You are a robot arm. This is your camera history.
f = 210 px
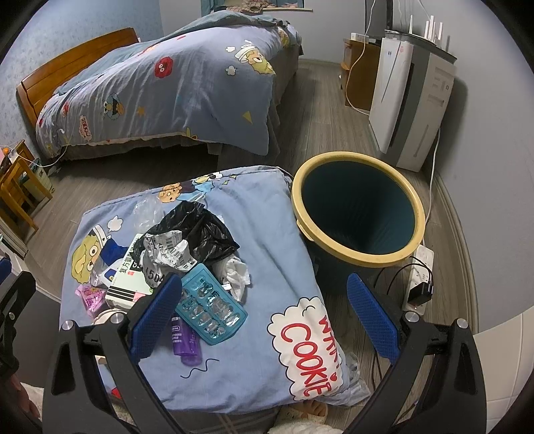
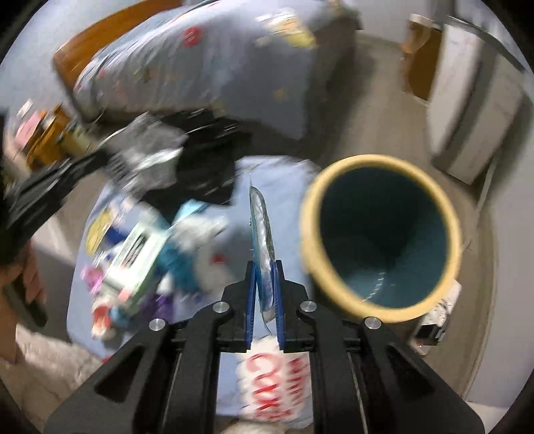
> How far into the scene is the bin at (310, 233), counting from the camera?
25.3 cm
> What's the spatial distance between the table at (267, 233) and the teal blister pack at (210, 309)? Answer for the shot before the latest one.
14.5 cm
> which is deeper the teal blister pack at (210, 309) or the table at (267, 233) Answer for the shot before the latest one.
the table
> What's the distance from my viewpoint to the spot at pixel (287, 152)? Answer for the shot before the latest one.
84.7 cm
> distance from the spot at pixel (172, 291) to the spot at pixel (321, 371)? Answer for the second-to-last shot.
21.9 cm
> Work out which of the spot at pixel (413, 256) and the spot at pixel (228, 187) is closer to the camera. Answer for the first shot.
the spot at pixel (228, 187)
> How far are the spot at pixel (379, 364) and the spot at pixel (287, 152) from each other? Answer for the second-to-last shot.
82.9 cm
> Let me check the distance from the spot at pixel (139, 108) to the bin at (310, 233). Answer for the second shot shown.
97.9 cm
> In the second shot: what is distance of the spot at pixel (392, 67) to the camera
106.4 cm
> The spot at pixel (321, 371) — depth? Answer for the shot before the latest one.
19.6 cm
